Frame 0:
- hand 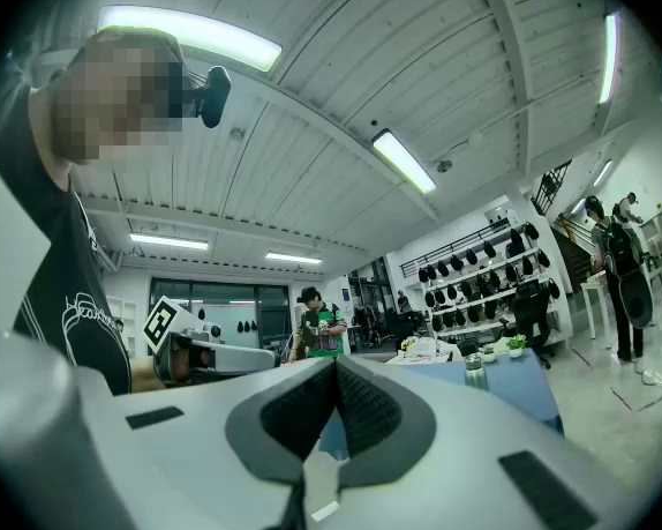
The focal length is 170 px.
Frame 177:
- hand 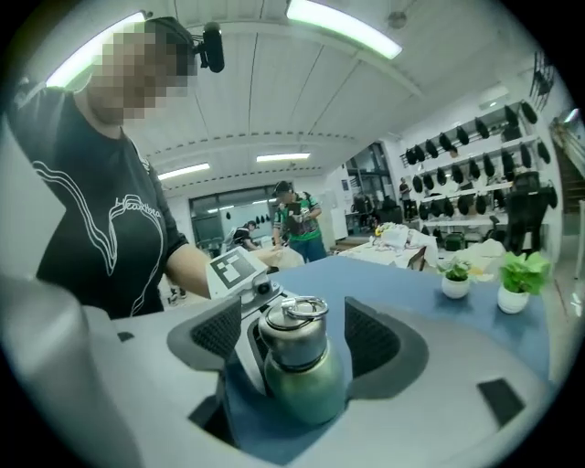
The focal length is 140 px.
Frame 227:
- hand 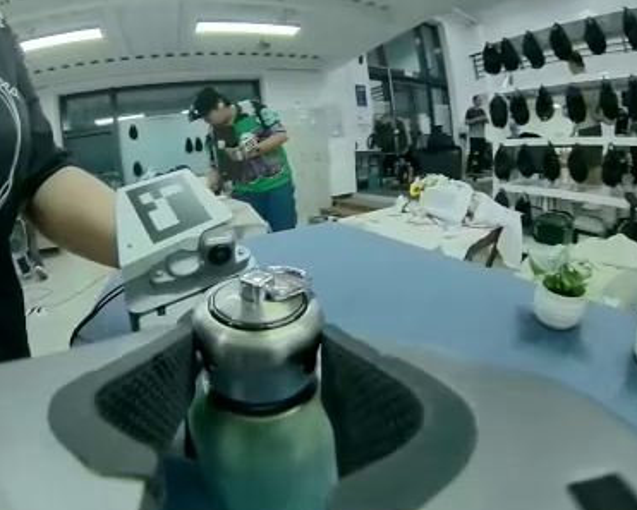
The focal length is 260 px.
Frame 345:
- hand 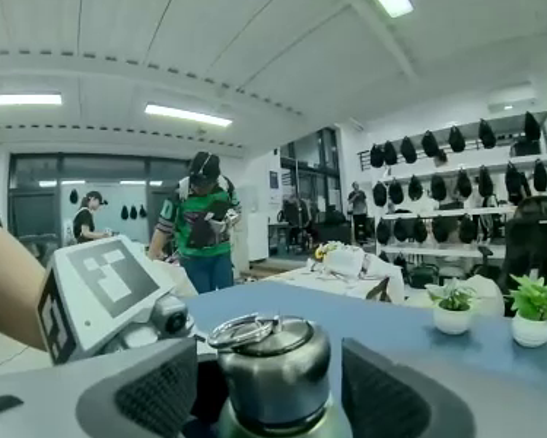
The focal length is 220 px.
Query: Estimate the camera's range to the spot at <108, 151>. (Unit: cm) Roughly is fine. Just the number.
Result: 351
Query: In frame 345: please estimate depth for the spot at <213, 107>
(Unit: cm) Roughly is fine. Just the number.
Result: 323
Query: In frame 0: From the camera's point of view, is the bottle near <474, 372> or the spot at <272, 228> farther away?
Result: spot at <272, 228>
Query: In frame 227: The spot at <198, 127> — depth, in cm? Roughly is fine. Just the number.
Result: 380
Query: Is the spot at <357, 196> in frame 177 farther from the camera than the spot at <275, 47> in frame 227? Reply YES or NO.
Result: YES
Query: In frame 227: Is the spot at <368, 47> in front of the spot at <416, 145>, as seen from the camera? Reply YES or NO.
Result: YES
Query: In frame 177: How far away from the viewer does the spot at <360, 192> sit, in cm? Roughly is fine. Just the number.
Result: 496
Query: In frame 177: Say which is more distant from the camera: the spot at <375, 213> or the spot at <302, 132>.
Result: spot at <375, 213>
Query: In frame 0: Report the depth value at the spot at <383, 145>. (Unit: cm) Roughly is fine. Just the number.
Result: 136
